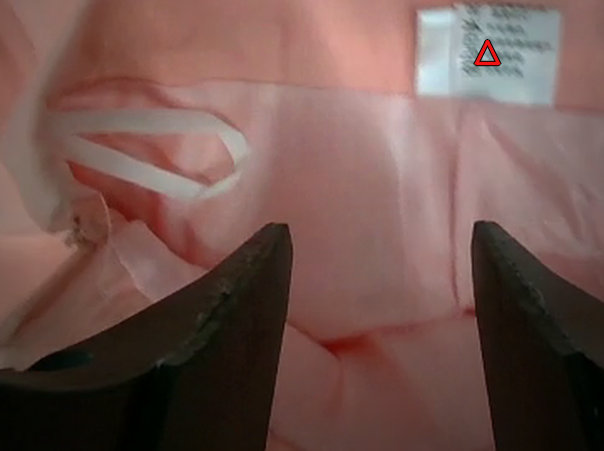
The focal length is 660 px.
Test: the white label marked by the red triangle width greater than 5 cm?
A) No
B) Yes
A) No
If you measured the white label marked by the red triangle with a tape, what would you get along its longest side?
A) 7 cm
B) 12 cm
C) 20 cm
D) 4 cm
D) 4 cm
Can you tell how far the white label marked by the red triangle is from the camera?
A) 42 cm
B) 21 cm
B) 21 cm
